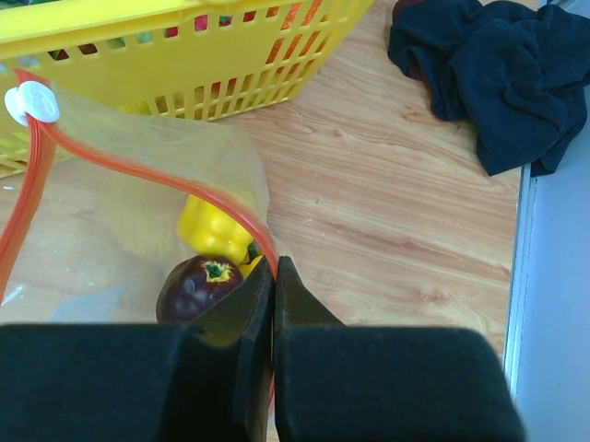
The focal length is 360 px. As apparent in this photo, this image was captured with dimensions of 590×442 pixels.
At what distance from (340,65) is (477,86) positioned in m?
0.164

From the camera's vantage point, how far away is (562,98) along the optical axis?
0.442 m

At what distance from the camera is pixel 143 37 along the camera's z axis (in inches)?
8.13

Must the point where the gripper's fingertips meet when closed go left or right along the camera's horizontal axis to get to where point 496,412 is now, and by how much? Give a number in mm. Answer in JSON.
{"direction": "right", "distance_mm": 23}

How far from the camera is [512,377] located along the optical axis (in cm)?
44.2

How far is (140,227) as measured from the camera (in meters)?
0.374

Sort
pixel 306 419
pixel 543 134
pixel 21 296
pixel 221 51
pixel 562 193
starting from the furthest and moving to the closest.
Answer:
pixel 562 193, pixel 543 134, pixel 21 296, pixel 221 51, pixel 306 419

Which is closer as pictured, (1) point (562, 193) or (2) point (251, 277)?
(2) point (251, 277)

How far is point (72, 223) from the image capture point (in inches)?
14.20

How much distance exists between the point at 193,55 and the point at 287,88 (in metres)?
0.147

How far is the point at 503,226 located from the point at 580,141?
0.547 feet

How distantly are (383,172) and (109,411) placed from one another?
17.25 inches

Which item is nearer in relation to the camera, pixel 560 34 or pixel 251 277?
pixel 251 277

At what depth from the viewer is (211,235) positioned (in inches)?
11.45

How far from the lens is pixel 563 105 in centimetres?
40.9

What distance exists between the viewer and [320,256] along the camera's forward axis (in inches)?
16.11

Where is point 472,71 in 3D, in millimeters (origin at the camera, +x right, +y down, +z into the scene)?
(211, -173, 416)

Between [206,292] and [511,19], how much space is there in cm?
50.1

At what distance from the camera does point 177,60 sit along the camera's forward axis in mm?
240

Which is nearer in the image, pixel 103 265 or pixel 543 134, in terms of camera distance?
pixel 103 265

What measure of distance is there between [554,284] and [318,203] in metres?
0.340

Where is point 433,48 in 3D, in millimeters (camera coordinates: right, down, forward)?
(176, -212, 442)

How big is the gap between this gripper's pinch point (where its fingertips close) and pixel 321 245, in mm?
265

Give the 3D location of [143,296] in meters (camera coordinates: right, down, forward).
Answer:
(-0.152, 0.080, 0.364)

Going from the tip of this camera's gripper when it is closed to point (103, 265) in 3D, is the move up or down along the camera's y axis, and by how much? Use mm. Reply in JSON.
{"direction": "down", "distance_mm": 28}

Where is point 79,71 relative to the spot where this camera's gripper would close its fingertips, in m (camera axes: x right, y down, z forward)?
(-0.120, -0.107, 0.061)

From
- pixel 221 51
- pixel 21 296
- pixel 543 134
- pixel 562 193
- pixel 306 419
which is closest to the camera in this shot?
pixel 306 419
